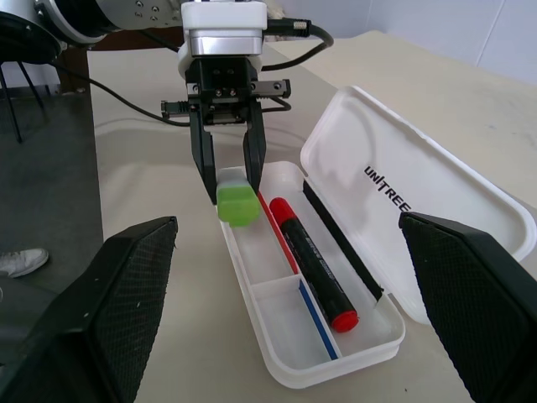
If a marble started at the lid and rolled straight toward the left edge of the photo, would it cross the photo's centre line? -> yes
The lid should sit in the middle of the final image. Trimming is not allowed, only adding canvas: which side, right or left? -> right
